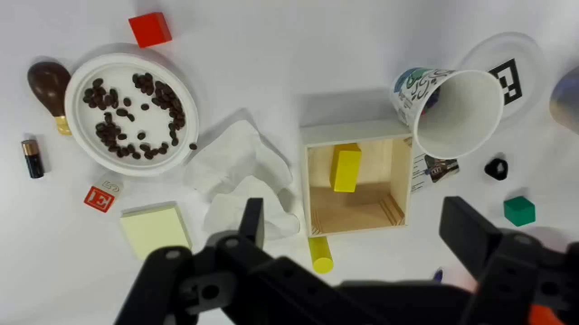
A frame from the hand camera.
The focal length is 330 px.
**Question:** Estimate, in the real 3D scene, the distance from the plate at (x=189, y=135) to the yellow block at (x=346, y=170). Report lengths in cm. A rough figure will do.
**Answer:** ~20 centimetres

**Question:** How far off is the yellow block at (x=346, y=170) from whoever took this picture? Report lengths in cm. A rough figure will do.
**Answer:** ~43 centimetres

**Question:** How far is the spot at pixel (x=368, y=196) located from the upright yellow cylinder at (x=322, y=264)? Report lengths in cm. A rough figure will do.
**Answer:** ~12 centimetres

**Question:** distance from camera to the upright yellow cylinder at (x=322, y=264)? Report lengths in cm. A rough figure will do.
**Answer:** ~46 centimetres

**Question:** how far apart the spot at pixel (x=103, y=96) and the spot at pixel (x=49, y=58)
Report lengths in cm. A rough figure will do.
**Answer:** ~7 centimetres

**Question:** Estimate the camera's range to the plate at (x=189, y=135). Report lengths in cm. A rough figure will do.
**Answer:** ~42 centimetres

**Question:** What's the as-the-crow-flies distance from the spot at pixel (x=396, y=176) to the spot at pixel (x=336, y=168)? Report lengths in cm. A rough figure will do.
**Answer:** ~9 centimetres

